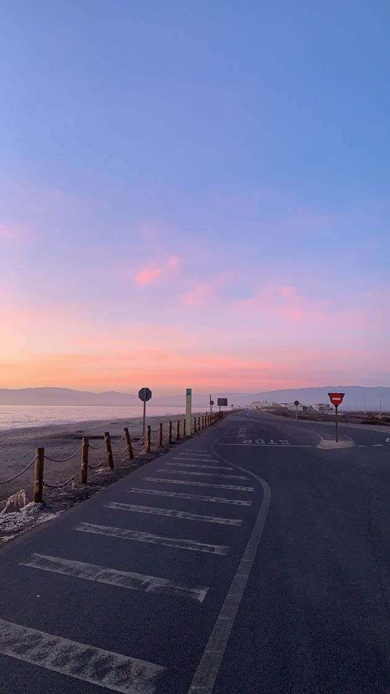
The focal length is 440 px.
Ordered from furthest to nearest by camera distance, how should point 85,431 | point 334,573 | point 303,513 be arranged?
point 85,431, point 303,513, point 334,573

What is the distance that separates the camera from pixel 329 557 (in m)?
6.03

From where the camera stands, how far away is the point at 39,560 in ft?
19.5

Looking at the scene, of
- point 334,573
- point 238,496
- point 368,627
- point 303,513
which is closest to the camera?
point 368,627

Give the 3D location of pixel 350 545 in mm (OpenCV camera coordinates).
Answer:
(2306, 2950, 6578)

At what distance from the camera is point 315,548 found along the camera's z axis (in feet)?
21.1

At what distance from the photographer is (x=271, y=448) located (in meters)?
21.5

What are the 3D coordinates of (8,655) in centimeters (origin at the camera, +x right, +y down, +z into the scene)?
(-155, 256, 368)

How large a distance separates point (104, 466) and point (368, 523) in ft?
33.4

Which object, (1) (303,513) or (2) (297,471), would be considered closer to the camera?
(1) (303,513)

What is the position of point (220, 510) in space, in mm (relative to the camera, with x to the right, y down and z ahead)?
(497, 3232, 8766)

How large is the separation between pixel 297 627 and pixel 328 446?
18.8 meters

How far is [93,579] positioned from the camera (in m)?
5.29

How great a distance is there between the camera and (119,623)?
4168 mm

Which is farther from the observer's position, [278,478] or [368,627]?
[278,478]

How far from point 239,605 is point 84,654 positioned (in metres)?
1.65

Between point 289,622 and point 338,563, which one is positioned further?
point 338,563

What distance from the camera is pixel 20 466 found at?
18734 millimetres

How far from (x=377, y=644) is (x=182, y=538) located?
3532 mm

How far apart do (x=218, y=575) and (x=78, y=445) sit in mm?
23818

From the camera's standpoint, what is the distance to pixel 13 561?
595cm

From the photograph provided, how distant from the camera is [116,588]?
5000mm

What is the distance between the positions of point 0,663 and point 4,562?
2.56 meters
